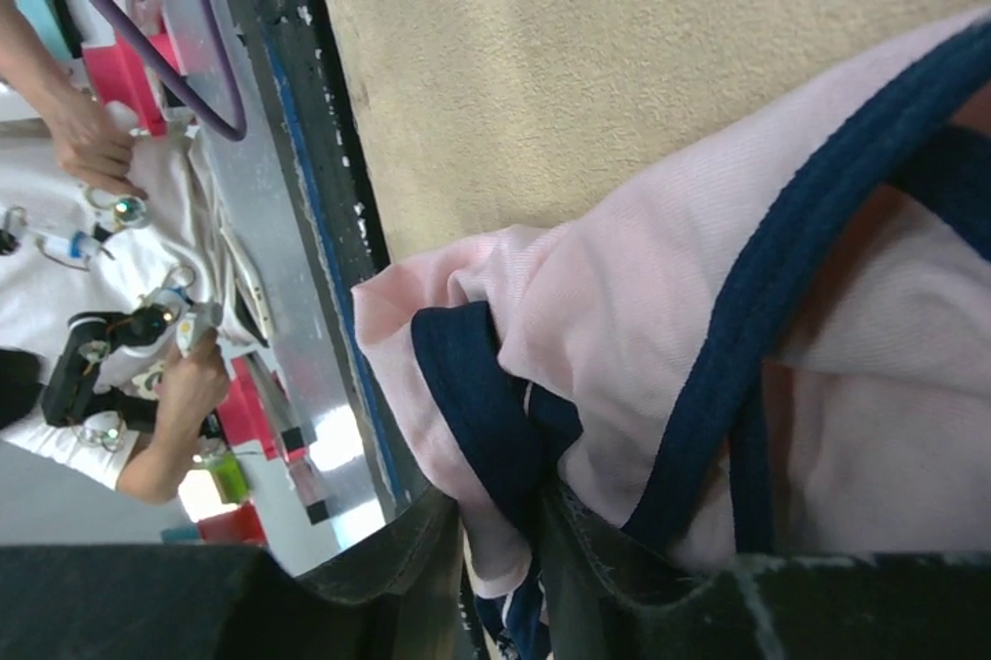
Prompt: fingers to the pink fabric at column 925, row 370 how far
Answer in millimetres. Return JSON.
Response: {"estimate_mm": 101}

